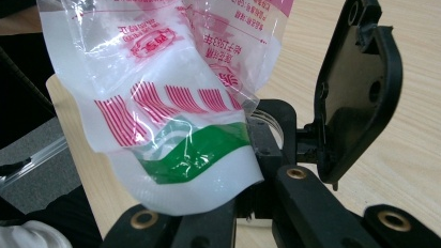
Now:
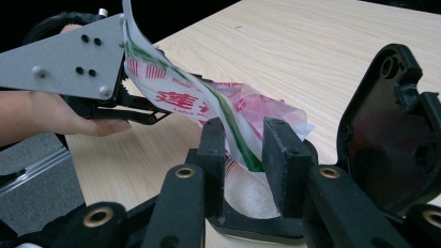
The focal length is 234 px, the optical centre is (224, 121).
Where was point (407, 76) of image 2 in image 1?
[366, 15]
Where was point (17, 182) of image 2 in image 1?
[24, 170]
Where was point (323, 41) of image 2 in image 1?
[315, 10]
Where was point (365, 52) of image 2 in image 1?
hidden
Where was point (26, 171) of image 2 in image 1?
[31, 159]
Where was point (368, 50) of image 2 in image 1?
hidden
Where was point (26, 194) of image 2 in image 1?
[33, 181]
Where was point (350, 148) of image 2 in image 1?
[325, 104]
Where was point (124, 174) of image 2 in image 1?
hidden
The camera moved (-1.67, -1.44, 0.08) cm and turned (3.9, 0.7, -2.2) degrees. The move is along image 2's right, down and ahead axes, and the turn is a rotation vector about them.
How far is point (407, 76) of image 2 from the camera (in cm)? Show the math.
Same point in image 1: (366, 15)
Lens distortion: small
Corrected for the turn = (366, 15) rotated by (-3.9, -0.7, 2.2) degrees = (362, 40)
Shift in x = 362 - 407 = -45 px
Pixels from centre = 362 - 224 = 138 px
Depth = (focal length * move right - pixels from centre * move ahead) / shift = (234 * (-1.67) - 138 * 0.08) / (-45) = (-390.78 - 11.04) / (-45) = -401.82 / (-45) = 8.9 cm
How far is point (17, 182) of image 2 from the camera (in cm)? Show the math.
Same point in image 1: (24, 170)
Lens distortion: small
Corrected for the turn = (24, 170) rotated by (-3.9, -0.7, 2.2) degrees = (14, 179)
Shift in x = 14 - 17 = -3 px, too small to triangulate
Estimated depth ≈ 115.6 cm
